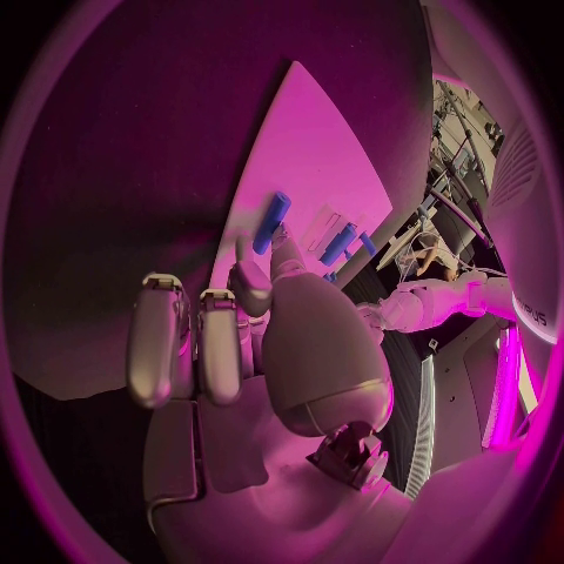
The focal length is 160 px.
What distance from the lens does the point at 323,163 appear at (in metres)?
0.123

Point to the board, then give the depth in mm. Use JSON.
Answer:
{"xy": [319, 154], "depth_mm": 113}

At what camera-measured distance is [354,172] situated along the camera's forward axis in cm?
15.1

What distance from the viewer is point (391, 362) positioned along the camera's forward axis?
1.546 m

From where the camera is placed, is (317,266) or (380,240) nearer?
(317,266)

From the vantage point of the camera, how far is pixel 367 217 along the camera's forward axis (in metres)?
0.265

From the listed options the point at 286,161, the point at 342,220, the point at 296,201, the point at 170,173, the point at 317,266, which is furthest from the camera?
the point at 317,266

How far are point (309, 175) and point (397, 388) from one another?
2.179 meters

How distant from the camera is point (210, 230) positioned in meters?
0.119

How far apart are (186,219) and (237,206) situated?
39mm

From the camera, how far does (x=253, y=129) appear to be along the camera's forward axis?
0.261 ft

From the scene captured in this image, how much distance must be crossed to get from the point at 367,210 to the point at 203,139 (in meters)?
0.265

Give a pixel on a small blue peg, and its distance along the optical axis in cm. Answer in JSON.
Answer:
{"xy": [272, 225], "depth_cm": 12.5}

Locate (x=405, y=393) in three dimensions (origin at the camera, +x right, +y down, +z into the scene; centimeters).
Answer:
(165.3, 115.9, 144.6)

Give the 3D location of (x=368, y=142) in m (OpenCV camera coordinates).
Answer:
(0.097, -0.119, 0.128)

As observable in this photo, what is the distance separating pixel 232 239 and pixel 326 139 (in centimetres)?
10.6

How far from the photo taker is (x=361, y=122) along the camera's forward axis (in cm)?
10.6

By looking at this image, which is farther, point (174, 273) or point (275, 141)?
point (174, 273)

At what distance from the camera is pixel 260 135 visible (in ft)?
0.268
